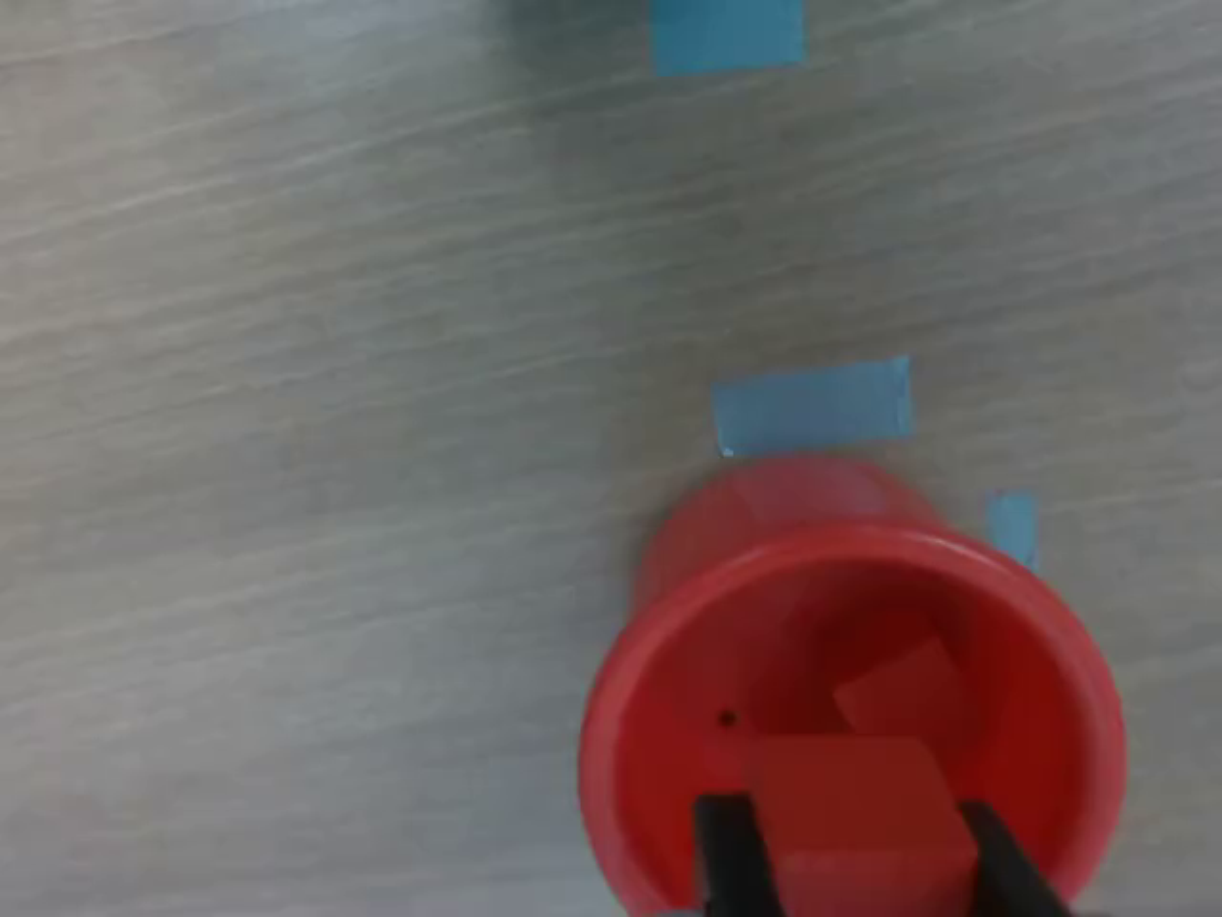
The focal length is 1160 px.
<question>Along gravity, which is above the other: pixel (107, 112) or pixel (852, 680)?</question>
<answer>pixel (852, 680)</answer>
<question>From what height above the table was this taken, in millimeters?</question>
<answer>256 mm</answer>
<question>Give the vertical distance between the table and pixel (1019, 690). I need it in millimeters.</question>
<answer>50 mm</answer>
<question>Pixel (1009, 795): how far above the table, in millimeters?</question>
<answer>56 mm</answer>
